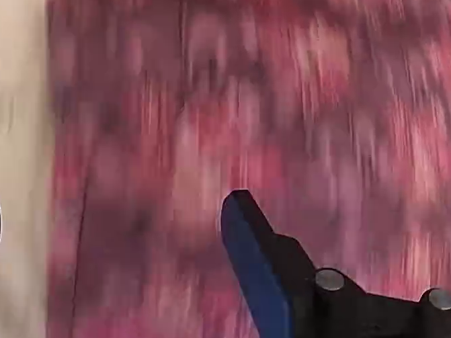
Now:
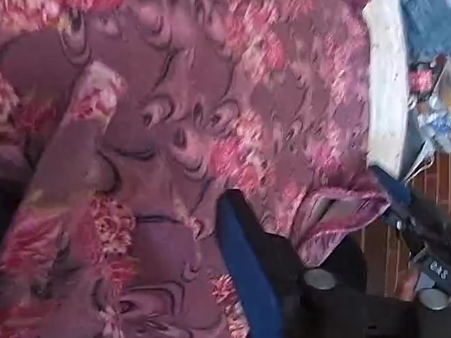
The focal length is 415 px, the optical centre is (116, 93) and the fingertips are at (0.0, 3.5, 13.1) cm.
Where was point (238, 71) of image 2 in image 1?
[408, 203]
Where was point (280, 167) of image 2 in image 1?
out of view
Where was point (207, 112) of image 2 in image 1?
[378, 258]
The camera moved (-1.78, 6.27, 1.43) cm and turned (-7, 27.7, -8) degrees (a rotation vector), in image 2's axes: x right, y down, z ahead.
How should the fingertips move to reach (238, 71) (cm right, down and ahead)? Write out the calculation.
In image 1: (408, 203)
Lens distortion: too large to triangulate
Estimated depth ≈ 22.9 cm
Right of the camera ≈ 6.9 cm
Down from the camera ≈ -1.3 cm
From the fingertips = (right, down, depth) − fingertips = (6.9, -1.3, 22.9) − (0.0, 3.5, 13.1) = (6.9, -4.8, 9.8) cm
Would closing now pinch that exact spot? no
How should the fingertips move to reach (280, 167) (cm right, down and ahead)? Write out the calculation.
In image 1: out of view, so can't triangulate
Estimated depth ≈ 25.6 cm
Right of the camera ≈ 10.8 cm
Down from the camera ≈ 4.9 cm
From the fingertips = (right, down, depth) − fingertips = (10.8, 4.9, 25.6) − (0.0, 3.5, 13.1) = (10.8, 1.4, 12.5) cm
Would closing now pinch that exact spot? no
